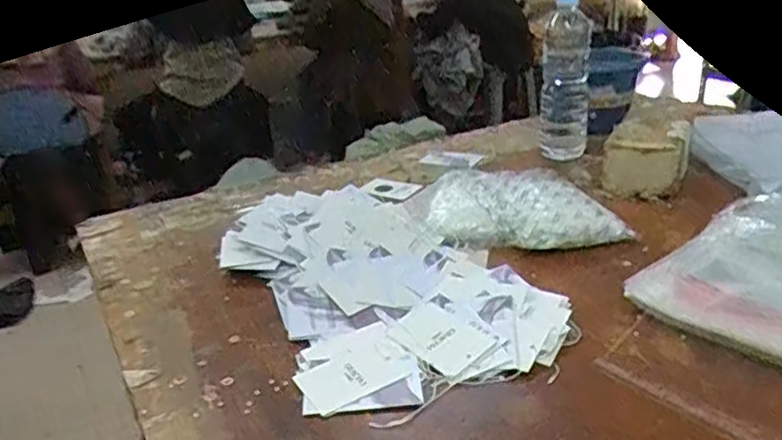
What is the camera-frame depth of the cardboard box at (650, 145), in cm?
96.3
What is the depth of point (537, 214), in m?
0.816
